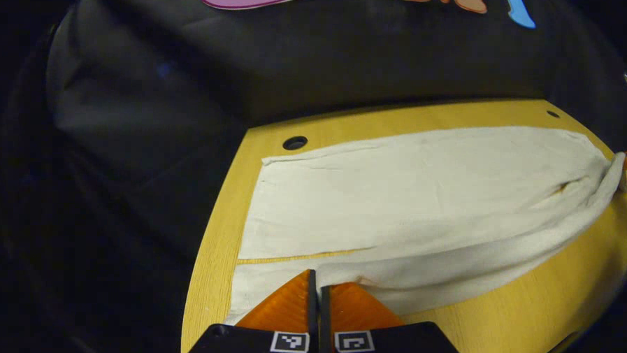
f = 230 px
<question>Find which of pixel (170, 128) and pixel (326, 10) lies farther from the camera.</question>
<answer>Pixel (170, 128).</answer>
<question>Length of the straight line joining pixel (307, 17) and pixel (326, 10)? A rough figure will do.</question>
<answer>4 centimeters or so.</answer>
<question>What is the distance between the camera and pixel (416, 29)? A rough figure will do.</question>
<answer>I'd say 37 centimeters.</answer>
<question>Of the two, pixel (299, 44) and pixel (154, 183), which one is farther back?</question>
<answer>Pixel (154, 183) is the farther one.</answer>
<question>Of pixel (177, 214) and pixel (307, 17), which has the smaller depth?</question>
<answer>Pixel (307, 17) sits closer.</answer>
